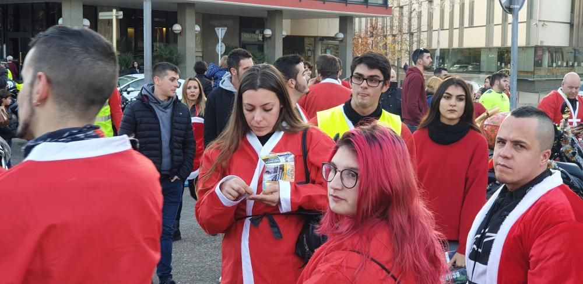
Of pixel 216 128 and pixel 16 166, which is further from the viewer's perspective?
pixel 216 128

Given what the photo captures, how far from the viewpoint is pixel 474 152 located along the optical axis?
4.37 m

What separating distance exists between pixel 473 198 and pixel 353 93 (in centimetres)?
115

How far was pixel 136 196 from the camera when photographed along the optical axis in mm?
1812

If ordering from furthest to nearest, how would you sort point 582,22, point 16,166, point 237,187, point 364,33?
1. point 364,33
2. point 582,22
3. point 237,187
4. point 16,166

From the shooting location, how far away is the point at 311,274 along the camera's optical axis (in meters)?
2.10

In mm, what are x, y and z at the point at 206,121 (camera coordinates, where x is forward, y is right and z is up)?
(5965, -844, 200)

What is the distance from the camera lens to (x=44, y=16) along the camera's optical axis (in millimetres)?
30922

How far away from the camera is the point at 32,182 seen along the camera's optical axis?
1.62 m

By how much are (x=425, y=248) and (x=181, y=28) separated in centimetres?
3032

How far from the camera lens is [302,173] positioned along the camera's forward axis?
3223 mm

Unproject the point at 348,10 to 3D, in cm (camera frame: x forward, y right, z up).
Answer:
(3572, 339, 780)

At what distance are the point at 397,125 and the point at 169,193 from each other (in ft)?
9.20

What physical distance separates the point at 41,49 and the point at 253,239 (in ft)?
5.42

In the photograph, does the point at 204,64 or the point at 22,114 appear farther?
the point at 204,64

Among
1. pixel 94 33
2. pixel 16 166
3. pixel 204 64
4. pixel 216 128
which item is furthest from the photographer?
pixel 204 64

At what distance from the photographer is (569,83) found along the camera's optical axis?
28.6ft

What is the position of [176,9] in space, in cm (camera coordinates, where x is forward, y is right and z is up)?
(3384, -647, 749)

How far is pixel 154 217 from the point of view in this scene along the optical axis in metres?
1.90

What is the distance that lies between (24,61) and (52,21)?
31.9 m

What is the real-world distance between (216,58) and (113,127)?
92.6 ft

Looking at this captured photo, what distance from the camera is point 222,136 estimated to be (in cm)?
338

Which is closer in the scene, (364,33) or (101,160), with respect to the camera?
(101,160)
